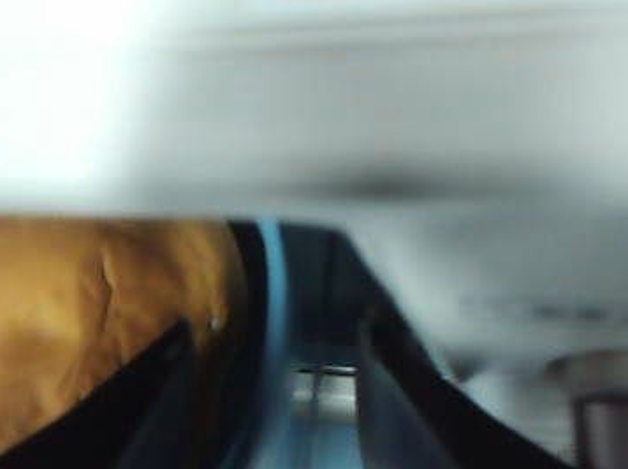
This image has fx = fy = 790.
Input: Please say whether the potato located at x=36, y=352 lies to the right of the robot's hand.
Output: no
